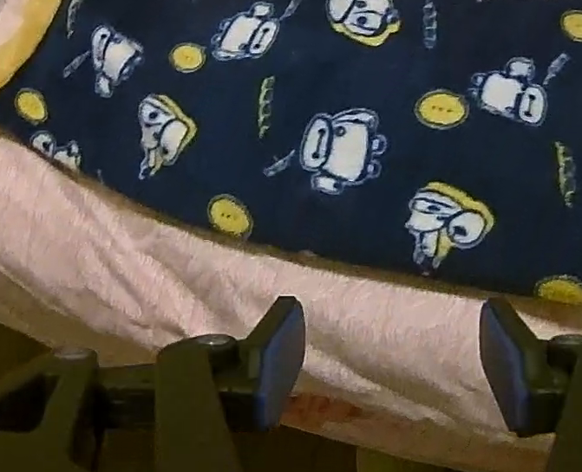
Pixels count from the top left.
depth order the spot at pixel 6,204 vs the spot at pixel 560,286 - farther: the spot at pixel 6,204
closest to lens, the spot at pixel 480,187 or the spot at pixel 0,235: the spot at pixel 480,187
more remote of the spot at pixel 228,88 and the spot at pixel 448,232: the spot at pixel 228,88
